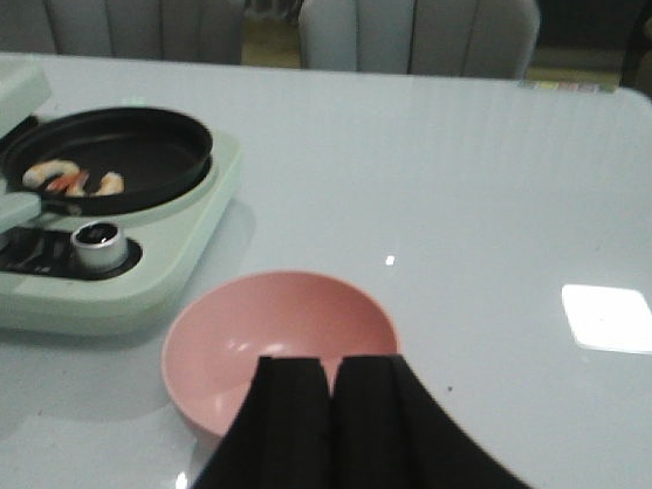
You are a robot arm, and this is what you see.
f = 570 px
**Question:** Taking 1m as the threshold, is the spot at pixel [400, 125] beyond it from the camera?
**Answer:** No

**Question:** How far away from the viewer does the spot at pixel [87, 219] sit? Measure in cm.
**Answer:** 43.5cm

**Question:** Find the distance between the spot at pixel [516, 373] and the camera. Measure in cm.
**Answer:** 39.2cm

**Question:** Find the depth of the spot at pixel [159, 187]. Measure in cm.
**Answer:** 44.4cm

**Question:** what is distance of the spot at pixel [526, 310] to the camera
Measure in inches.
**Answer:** 17.7in

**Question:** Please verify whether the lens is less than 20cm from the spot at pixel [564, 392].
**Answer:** No

